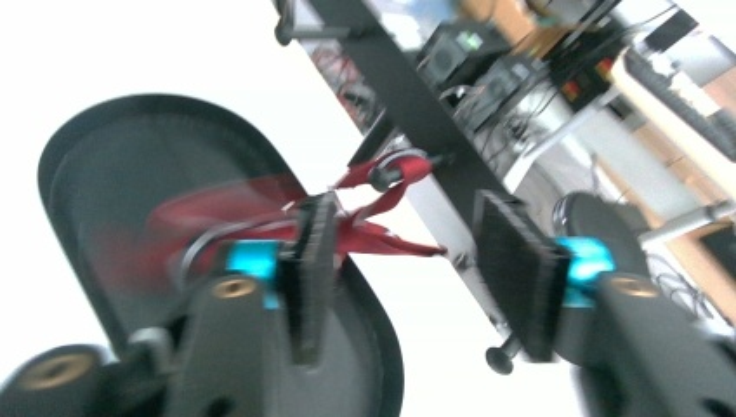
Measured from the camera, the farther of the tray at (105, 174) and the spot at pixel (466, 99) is the spot at pixel (466, 99).
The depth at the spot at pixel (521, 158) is 179.0 cm.
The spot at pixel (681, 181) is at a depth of 151.5 cm.
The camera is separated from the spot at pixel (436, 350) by 31.9 cm.
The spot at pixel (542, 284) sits 7.5 cm from the camera.
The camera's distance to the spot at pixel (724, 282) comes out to 197.2 cm.
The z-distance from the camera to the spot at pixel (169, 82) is 33.0 cm.
